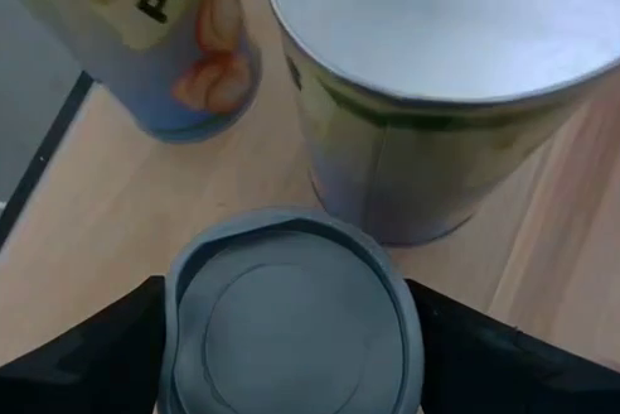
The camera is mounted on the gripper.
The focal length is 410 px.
Tell me the sideways offset of the silver-topped can near x=390, y=158 relative to the end effector. Measure in cm. A rough figure will do. Looks like 2 centimetres right.
